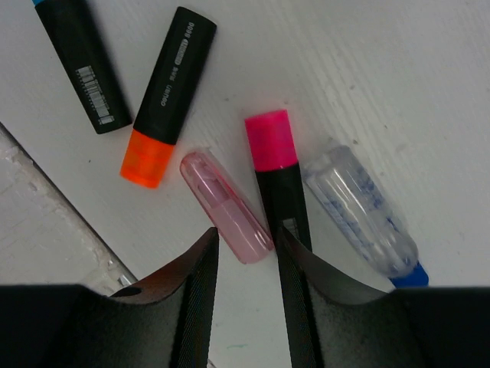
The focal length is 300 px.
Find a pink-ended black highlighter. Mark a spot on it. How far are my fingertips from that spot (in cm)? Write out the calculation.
Where the fingertips would meet: pixel (248, 225), depth ≈ 14.9 cm
Pink-ended black highlighter: pixel (276, 165), depth ≈ 17.9 cm
Forward = object depth − fingertip depth = 17.9 − 14.9 = 3.0 cm
Right of the fingertips ≈ 1.6 cm
Down from the fingertips ≈ -3.2 cm
Straight-line distance = √(forward² + right² + down²) = √(3.0² + 1.6² + (-3.2)²) = 4.7 cm
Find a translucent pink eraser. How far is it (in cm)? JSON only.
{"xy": [226, 205], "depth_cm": 19.3}
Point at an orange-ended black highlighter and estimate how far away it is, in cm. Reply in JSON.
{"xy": [170, 92], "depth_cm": 16.9}
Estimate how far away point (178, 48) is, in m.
0.163
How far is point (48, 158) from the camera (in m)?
0.201
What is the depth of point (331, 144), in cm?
18.9
